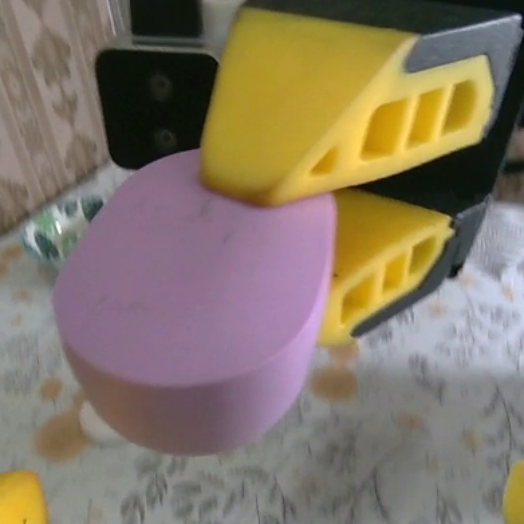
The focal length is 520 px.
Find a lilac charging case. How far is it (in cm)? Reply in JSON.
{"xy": [192, 294], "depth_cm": 7.3}
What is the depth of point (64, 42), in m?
0.67
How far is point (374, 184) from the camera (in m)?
0.15
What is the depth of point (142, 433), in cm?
7.5
